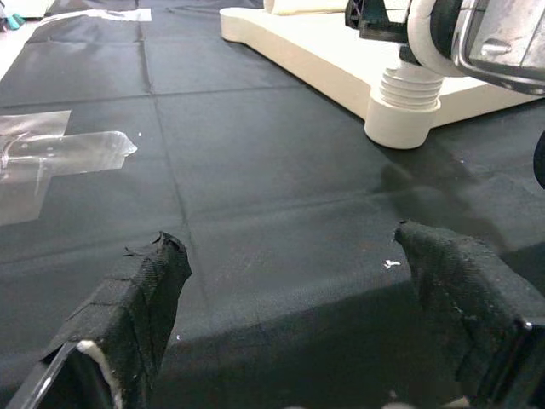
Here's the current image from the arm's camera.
Could you estimate how far the spot at pixel 17,145 is from the camera (centimeters)? No need to be exact. Number only.
28

Looking at this photo, what's the depth of the spot at pixel 329,99 (centimeters)? No need to be exact. Number only.
39

Work out how far the spot at pixel 123,310 is from the camera's viewpoint. I need it in centimeters. No need to be exact. Number only.
7

How much distance separates the camera from the spot at pixel 250,114 (centimeters)? No need to be exact. Number only.
35

the depth at the spot at pixel 187,162 (centimeters)? No need to be exact. Number only.
28

If you stretched a string from the spot at pixel 17,145 straight to the spot at pixel 329,99, how long would it be (centimeters)? No need to be exact. Number only.
30

